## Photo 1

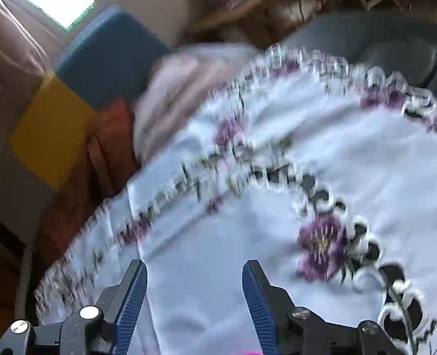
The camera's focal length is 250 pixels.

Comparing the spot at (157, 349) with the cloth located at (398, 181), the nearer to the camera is the cloth located at (398, 181).
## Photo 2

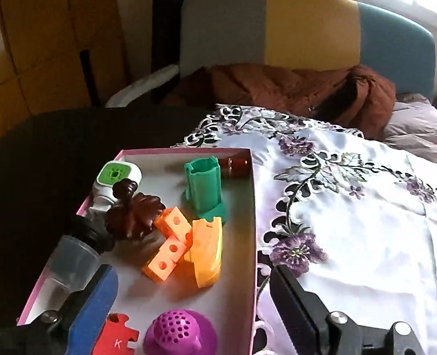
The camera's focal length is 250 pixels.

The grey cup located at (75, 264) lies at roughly 0.174 meters from the camera.
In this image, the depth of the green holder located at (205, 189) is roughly 0.251 meters.
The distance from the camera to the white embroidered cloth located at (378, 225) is 0.255 meters.
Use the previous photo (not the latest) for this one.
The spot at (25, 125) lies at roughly 0.759 meters from the camera.
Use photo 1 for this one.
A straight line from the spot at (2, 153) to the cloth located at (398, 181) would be 1.248 meters long.
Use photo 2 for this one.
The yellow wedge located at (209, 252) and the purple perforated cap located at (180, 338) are 0.081 meters apart.
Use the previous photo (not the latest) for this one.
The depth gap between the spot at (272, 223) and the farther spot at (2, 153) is 0.528 meters.
